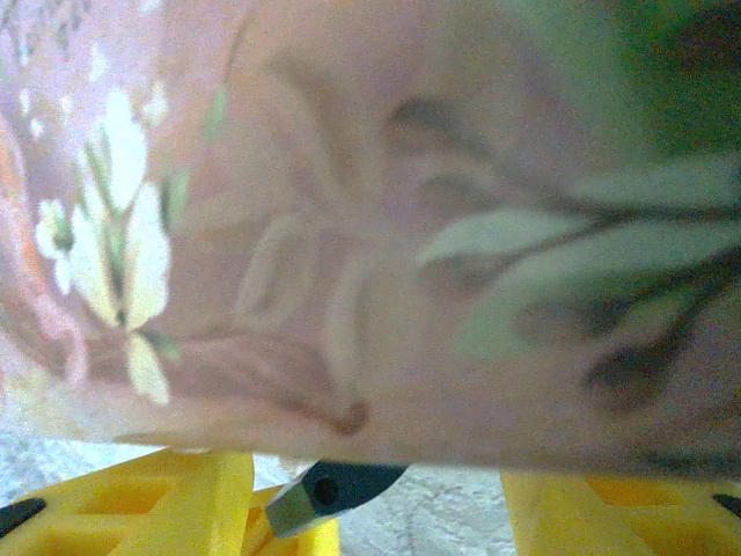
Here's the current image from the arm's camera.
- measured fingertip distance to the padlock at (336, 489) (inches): 0.5
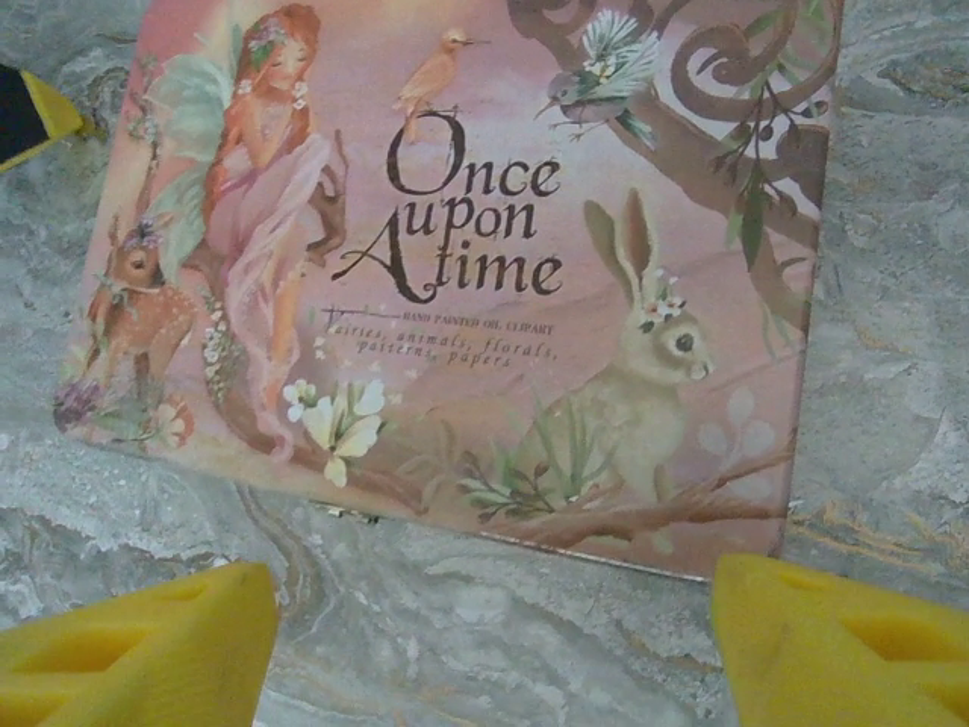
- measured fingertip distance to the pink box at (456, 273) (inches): 4.0
